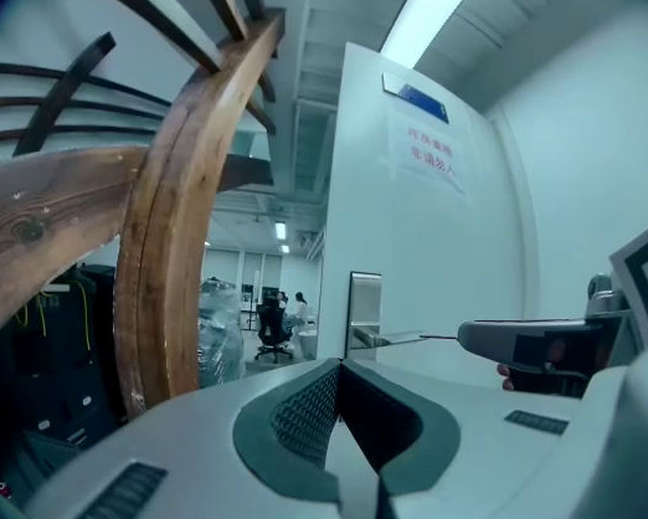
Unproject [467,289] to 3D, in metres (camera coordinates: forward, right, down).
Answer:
(0.443, 0.405, 0.084)

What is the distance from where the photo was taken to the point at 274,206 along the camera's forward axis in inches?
123.97

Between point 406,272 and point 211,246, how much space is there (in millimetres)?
4114

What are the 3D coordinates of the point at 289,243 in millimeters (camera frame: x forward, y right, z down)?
(3509, -642, -294)

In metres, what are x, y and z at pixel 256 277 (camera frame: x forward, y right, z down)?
(3.800, -1.410, 0.367)

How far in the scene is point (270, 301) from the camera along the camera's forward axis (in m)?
3.12

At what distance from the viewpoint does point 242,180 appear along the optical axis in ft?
3.62

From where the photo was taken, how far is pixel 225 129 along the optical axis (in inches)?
17.43

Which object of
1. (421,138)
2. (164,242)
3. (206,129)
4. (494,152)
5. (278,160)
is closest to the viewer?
(164,242)

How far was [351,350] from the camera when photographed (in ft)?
1.11

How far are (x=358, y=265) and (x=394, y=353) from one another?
8.43 inches

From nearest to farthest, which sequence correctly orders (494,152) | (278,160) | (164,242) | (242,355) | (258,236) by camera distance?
1. (164,242)
2. (494,152)
3. (242,355)
4. (278,160)
5. (258,236)

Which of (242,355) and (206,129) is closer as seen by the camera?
(206,129)

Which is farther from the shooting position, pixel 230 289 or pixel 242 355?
pixel 242 355

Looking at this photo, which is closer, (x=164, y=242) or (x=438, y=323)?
(x=164, y=242)

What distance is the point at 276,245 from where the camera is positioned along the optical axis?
3.63 metres

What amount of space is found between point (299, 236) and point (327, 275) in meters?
3.21

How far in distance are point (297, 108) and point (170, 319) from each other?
1.47 m

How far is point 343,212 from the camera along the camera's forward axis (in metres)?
0.38

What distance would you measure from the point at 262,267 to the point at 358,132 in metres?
3.62

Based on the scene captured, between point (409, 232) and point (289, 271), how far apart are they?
10.876 ft

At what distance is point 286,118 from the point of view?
1248 millimetres

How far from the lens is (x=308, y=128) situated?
159.0 centimetres
